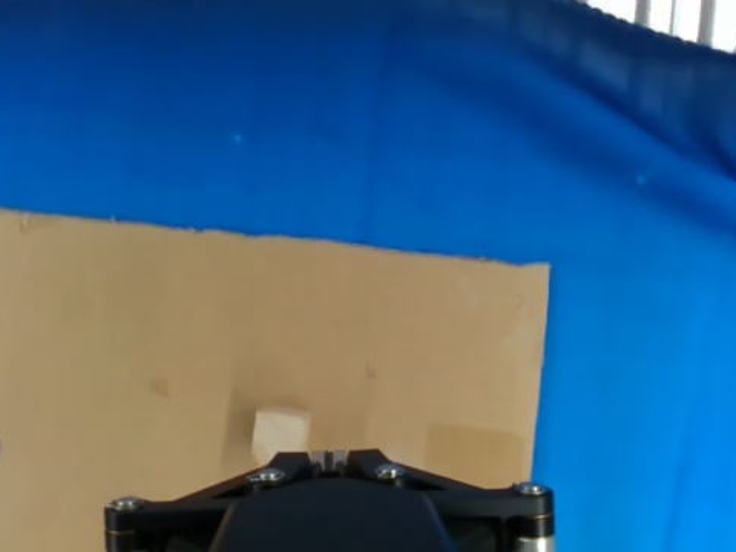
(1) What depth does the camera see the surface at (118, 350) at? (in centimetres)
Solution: roughly 44.8 cm
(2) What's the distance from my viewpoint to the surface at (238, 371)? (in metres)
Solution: roughly 0.446 m
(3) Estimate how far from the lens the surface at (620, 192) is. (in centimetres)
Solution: roughly 44.9 cm
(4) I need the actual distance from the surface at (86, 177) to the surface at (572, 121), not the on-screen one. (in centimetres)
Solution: roughly 32.1 cm
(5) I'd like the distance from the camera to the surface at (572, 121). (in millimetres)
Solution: roughly 451 mm
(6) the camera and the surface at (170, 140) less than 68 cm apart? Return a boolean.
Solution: true
